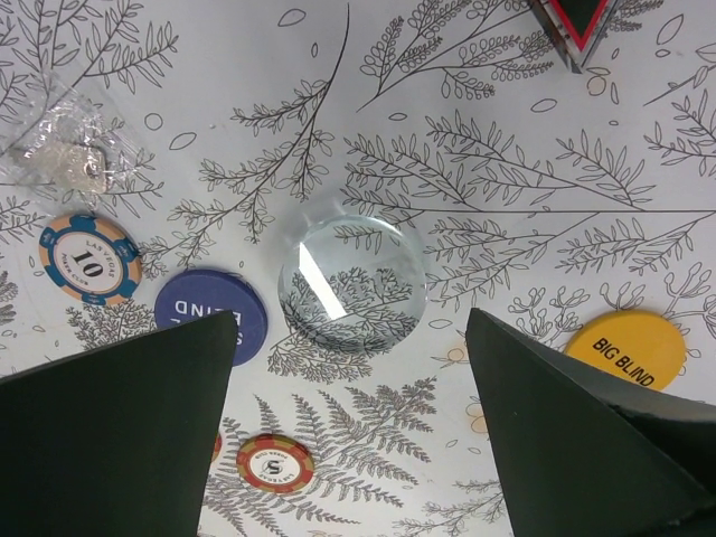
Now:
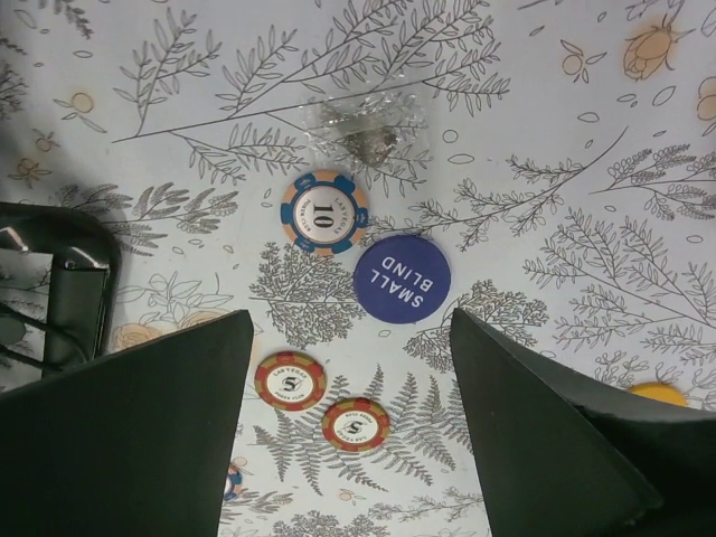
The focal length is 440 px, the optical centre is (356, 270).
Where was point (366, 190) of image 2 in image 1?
[114, 219]
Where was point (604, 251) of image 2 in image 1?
[427, 172]
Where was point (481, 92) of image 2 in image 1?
[150, 54]
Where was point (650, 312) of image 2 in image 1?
[544, 225]
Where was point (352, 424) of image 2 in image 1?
[269, 464]
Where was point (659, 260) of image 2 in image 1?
[511, 153]
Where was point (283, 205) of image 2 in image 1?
[46, 268]
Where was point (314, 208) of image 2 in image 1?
[75, 260]
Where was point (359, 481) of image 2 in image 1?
[322, 519]
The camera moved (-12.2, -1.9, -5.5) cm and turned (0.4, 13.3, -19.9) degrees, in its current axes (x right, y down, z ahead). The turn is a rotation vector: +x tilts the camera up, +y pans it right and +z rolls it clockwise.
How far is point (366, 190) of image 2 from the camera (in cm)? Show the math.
Match in image 1: (114, 219)
Lens distortion: small
Without the rotation = (114, 219) rotated by (-0.4, -13.3, 19.9) degrees = (1, 101)
Parallax in x = 1 − 366 = -365 px
Pixels from centre = 1 − 356 = -355 px
Depth = (focal length × move right − pixels from centre × move ahead) / parallax = (440 × (-12.2) − (-355) × (-5.5)) / (-365) = (-5368 − 1952.5) / (-365) = -7320.5 / (-365) = 20.1 cm
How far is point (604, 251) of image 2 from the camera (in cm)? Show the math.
Match in image 1: (427, 172)
Lens distortion: small
Without the rotation = (427, 172) rotated by (-0.4, -13.3, 19.9) degrees = (354, 189)
Parallax in x = 354 − 604 = -250 px
Pixels from centre = 354 − 356 = -2 px
Depth = (focal length × move right − pixels from centre × move ahead) / parallax = (440 × (-12.2) − (-2) × (-5.5)) / (-250) = (-5368 − 11) / (-250) = -5379 / (-250) = 21.5 cm
